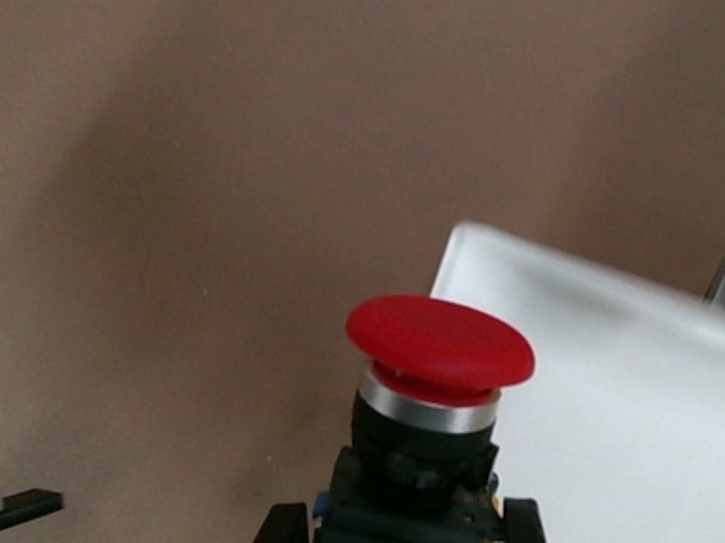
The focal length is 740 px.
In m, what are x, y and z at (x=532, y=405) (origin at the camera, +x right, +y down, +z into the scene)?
(0.062, 0.049, 0.261)

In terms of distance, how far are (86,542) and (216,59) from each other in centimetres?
31.2

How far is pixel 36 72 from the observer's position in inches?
16.29

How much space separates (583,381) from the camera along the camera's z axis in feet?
0.832

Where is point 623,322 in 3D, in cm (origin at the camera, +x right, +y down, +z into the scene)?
(8.8, 1.7, 23.9)

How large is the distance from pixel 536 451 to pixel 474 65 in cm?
21.1

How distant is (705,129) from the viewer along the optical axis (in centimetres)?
37.7

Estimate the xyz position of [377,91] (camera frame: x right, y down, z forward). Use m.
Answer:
(0.009, -0.096, 0.394)

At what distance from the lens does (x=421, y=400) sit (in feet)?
0.451

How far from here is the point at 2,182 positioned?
432 mm

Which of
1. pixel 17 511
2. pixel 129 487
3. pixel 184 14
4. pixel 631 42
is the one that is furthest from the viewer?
pixel 129 487

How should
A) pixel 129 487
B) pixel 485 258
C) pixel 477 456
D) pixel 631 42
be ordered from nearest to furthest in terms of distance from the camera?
1. pixel 477 456
2. pixel 485 258
3. pixel 631 42
4. pixel 129 487

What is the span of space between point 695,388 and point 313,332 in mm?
235

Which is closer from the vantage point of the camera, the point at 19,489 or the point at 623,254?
the point at 623,254

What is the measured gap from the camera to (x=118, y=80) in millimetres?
409

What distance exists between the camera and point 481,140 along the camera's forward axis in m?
0.393

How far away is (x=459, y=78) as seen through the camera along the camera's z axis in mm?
387

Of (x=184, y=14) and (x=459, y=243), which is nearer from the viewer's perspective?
(x=459, y=243)

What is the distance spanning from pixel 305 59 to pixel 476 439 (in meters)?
0.296

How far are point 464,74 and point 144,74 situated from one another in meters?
0.171

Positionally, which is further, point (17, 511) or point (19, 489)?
point (19, 489)

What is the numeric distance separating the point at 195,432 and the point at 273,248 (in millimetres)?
126

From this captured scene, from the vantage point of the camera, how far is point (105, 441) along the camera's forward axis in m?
0.465
